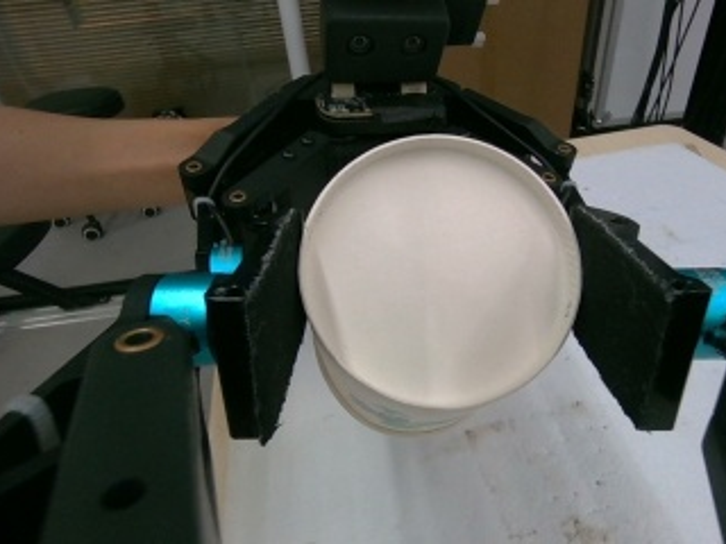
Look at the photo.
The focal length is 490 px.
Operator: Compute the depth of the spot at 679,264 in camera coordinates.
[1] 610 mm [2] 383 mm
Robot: [2] 383 mm
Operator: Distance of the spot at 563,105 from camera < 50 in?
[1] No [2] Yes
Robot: [1] No
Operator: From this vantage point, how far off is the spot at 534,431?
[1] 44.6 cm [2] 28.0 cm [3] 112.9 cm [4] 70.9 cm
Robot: [2] 28.0 cm
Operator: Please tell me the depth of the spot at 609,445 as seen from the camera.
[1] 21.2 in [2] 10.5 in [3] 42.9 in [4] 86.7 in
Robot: [2] 10.5 in
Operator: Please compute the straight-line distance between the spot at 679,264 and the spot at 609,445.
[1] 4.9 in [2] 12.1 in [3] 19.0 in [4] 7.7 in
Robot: [4] 7.7 in
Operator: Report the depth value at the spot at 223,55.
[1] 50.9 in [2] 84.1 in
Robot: [2] 84.1 in
